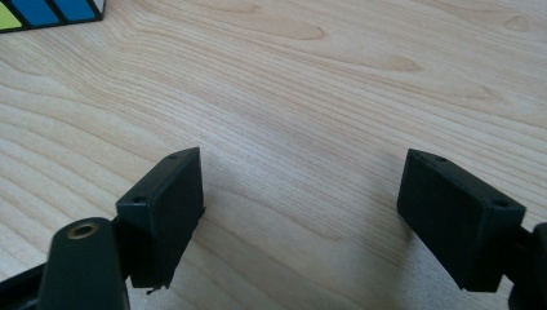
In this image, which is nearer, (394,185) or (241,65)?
(394,185)

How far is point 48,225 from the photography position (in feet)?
0.328

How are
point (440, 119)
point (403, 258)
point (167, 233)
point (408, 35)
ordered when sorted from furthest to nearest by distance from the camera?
point (408, 35), point (440, 119), point (403, 258), point (167, 233)

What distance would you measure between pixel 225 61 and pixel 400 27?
3.77 inches

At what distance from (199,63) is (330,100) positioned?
6.6 centimetres

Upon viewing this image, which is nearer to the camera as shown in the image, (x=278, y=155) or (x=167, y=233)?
(x=167, y=233)

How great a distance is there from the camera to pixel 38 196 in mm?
105

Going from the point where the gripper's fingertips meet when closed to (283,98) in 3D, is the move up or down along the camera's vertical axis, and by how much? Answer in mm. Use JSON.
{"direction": "up", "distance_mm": 32}

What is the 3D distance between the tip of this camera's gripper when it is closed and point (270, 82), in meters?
0.046

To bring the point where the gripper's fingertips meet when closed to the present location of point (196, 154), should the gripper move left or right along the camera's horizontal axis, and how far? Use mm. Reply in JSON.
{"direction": "left", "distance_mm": 32}

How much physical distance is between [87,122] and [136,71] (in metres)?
0.033

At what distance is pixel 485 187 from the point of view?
0.212 feet

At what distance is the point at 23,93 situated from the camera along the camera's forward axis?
12.9 centimetres

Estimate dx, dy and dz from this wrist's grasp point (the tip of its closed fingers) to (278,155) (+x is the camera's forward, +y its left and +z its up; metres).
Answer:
(0.001, 0.007, 0.006)

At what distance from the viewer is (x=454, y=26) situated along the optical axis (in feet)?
0.493

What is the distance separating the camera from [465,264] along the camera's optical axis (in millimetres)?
64

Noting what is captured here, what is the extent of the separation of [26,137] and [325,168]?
0.126 meters

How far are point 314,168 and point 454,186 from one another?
0.051 meters

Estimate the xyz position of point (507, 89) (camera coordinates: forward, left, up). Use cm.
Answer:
(12.9, -10.9, 3.0)

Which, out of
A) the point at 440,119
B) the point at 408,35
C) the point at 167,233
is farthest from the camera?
the point at 408,35

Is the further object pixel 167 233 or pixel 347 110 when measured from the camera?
pixel 347 110

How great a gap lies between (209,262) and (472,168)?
0.106m

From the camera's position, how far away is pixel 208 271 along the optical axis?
9.3 centimetres

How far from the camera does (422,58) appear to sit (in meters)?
0.139

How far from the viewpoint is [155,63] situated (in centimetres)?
13.8

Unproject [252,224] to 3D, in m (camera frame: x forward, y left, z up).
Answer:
(0.100, 0.007, -0.025)

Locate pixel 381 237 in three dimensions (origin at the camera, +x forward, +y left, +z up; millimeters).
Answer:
(98, -38, -29)
